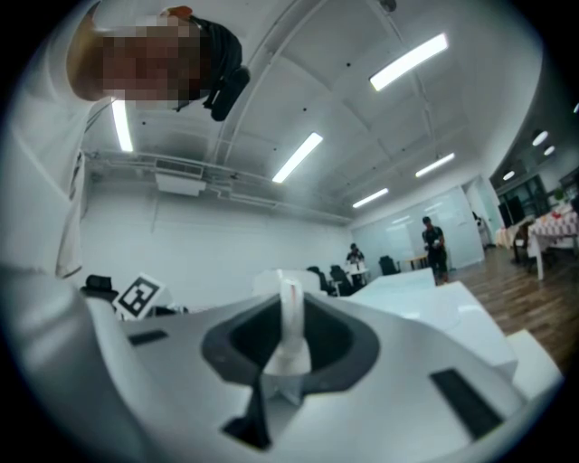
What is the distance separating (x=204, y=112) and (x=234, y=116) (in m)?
0.50

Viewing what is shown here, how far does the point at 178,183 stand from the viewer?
2169mm

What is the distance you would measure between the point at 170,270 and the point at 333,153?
14.843 feet

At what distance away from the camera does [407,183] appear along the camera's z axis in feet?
12.58

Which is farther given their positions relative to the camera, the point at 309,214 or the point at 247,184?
the point at 309,214

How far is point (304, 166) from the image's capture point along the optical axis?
3559 mm

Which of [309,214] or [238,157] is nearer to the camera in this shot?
[238,157]

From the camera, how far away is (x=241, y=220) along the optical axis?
3.33 m

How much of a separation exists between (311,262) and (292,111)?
3734 millimetres

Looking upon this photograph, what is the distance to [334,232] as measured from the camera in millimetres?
5083

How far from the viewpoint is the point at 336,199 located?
476.9 cm

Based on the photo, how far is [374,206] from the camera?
4.99 m

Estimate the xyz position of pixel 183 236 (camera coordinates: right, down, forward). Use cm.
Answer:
(-231.4, 17.7, 244.9)

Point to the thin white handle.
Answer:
(291, 318)

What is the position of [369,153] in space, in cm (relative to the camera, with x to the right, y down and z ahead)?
(211.9, -205.0, 315.7)

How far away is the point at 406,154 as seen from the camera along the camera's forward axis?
9.737ft

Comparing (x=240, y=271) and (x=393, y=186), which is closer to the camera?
(x=240, y=271)

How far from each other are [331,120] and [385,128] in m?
1.40
